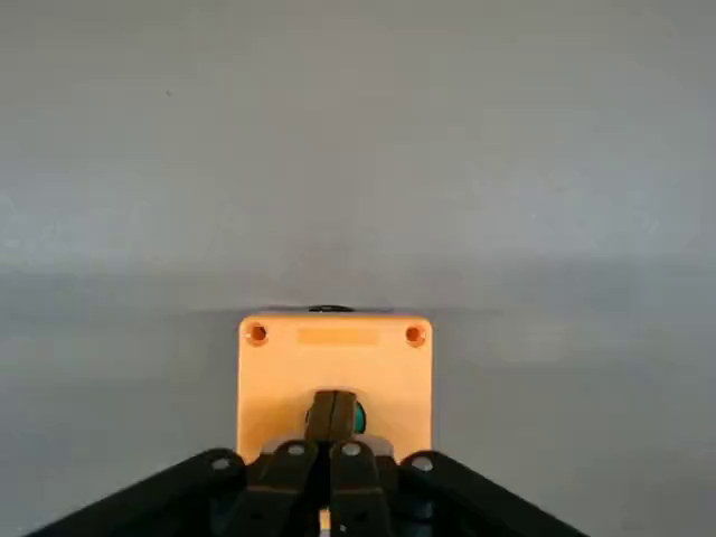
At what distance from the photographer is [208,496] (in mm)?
97

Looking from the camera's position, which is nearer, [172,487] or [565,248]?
[172,487]

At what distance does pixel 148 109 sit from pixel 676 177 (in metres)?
0.284

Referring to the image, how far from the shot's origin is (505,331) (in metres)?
0.234

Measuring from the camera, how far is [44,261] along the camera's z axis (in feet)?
0.717

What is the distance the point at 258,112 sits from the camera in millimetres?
223

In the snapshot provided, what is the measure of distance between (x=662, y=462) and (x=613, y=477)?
0.097 feet

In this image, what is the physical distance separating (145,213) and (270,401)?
123 millimetres

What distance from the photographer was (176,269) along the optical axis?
0.223 meters

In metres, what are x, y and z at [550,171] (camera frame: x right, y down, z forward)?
(0.103, -0.056, 0.233)

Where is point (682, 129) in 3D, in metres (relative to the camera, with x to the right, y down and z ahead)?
(0.177, -0.080, 0.236)

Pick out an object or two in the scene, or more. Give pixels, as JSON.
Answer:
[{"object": "round green button", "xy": [358, 420]}]

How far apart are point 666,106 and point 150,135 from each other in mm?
276

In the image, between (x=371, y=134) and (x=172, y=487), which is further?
(x=371, y=134)

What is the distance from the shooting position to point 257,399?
166mm

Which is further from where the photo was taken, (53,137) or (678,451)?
(678,451)

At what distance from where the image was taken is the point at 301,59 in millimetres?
223

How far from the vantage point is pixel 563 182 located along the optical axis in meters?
0.233
